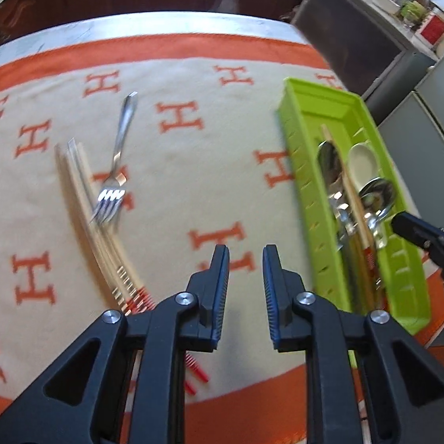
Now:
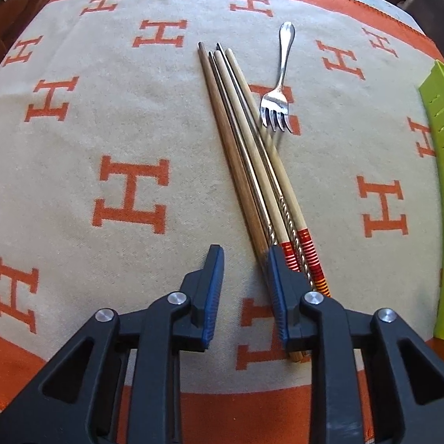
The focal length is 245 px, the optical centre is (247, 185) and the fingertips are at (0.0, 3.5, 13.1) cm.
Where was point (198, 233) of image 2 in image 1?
[76, 301]
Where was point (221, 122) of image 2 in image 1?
[74, 215]
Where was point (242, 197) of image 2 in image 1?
[95, 271]
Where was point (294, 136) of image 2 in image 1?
[129, 212]
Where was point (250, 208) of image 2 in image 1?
[102, 278]
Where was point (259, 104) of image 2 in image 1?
[98, 192]
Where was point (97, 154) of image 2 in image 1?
[8, 254]
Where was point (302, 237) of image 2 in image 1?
[142, 294]
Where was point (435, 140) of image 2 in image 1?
[292, 162]
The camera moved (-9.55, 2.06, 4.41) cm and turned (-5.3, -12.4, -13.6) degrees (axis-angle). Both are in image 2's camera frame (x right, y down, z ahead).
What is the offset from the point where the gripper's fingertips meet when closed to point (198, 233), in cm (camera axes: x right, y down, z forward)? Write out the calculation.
Same point in image 1: (76, 301)
Lens distortion: too large to triangulate
Depth by eye ≈ 14.2 cm
Right of the camera = (x - centre x) * depth / focal length = (198 - 247) * 14.2 / 245 = -2.8 cm
Down from the camera = (y - centre y) * depth / focal length = (233 - 185) * 14.2 / 245 = 2.8 cm
From the fingertips = (right, down, depth) - fingertips = (-2.8, 2.8, 14.2) - (0.0, 3.5, 13.1) = (-2.8, -0.7, 1.1) cm
Between the fingers? maybe
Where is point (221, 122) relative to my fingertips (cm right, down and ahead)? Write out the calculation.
Same point in image 1: (74, 215)
Lens distortion: too large to triangulate
Depth by eye ≈ 16.6 cm
Right of the camera = (x - centre x) * depth / focal length = (221 - 247) * 16.6 / 245 = -1.8 cm
Down from the camera = (y - centre y) * depth / focal length = (122 - 185) * 16.6 / 245 = -4.3 cm
From the fingertips = (right, down, depth) - fingertips = (-1.8, -4.3, 16.6) - (0.0, 3.5, 13.1) = (-1.8, -7.8, 3.5) cm
Between the fingers? no
